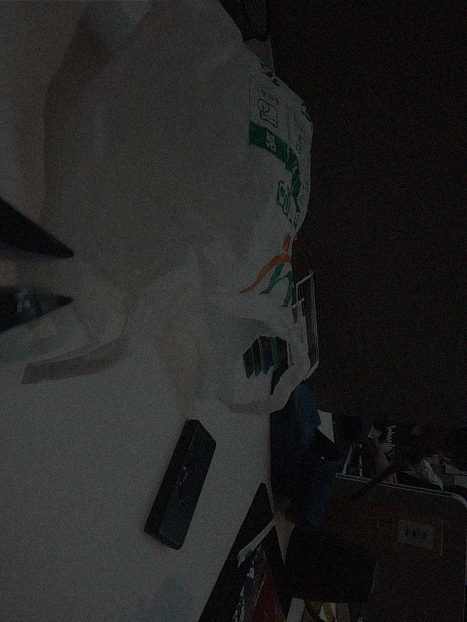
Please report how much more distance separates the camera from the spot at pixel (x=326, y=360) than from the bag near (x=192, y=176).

The gap is 0.571 metres.

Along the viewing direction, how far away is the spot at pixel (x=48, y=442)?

Approximately 0.376 metres.

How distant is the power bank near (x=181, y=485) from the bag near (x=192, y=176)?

Estimated: 0.361 metres.

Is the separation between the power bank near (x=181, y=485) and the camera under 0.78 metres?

Yes.

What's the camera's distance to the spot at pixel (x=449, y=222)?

The camera is 0.699 metres from the spot at pixel (x=449, y=222).

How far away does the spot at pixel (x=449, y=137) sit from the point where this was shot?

I'd estimate 0.644 metres.

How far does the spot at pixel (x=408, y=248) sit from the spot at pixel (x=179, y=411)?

Close to 0.471 metres.

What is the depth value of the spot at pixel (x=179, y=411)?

Roughly 0.558 metres from the viewpoint.

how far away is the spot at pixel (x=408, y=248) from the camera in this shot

About 0.745 metres.

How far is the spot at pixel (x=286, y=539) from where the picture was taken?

Estimated at 0.934 metres.

